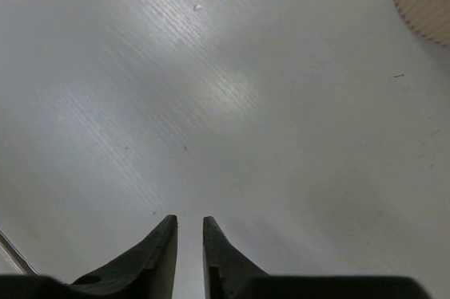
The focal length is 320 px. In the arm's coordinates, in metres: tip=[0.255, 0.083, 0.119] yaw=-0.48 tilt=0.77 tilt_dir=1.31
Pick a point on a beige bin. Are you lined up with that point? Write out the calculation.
Beige bin: pixel (426, 11)
Where the gripper would land if lowered straight down: (222, 190)
Gap right in the picture ≈ 0.124 m
Gap up in the picture ≈ 0.114 m
Picture right, in the arm's axes = (cos(yaw), sin(yaw)) = (cos(-0.48), sin(-0.48)) = (0.887, -0.462)
Picture up, in the arm's axes = (-sin(yaw), cos(yaw)) = (0.462, 0.887)
Move = gap right · picture right + gap up · picture up = 0.124 · (0.887, -0.462) + 0.114 · (0.462, 0.887) = (0.163, 0.044) m
Goal = tip + move = (0.255, 0.083) + (0.163, 0.044) = (0.418, 0.127) m
Distance to move = √(0.163² + 0.044²) = 0.169 m
Lined up (within 0.02 m)? 0.169 ≥ 0.02, so no
